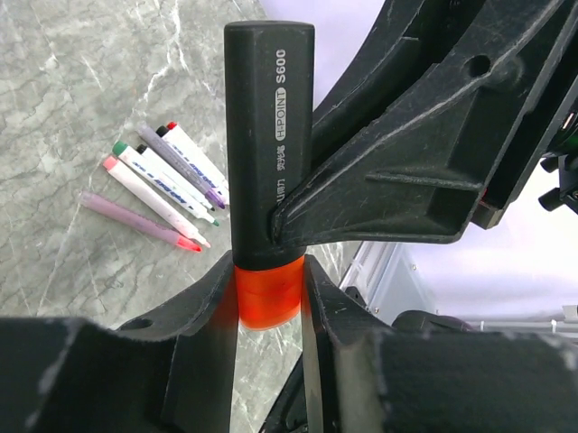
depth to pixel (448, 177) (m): 0.13
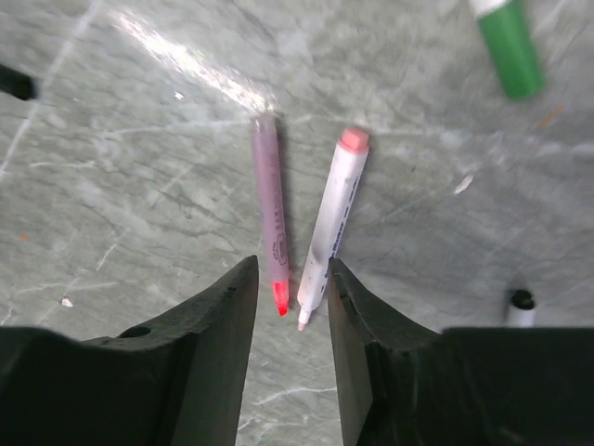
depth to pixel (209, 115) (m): 0.16
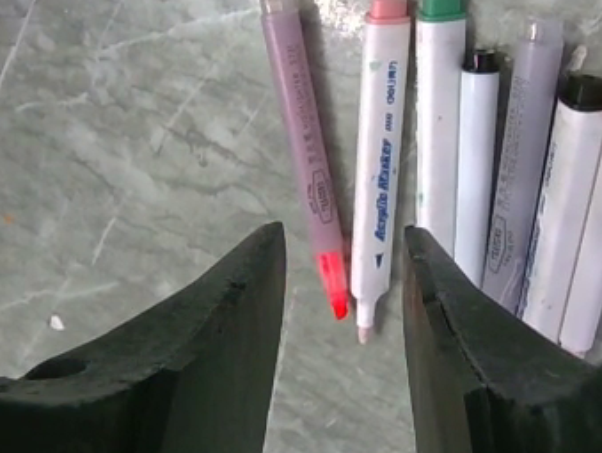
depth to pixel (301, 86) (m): 0.21
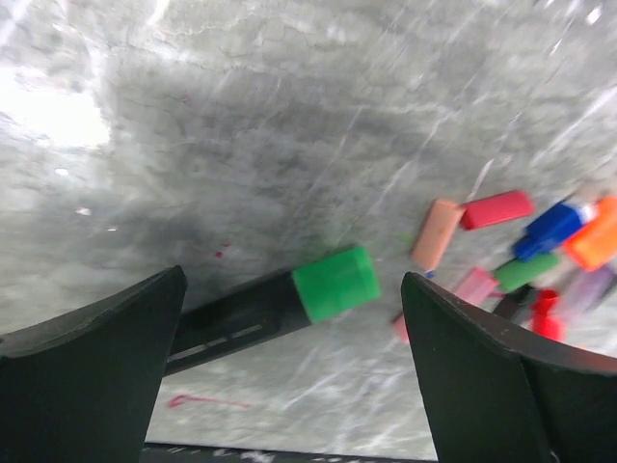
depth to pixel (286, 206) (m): 0.15
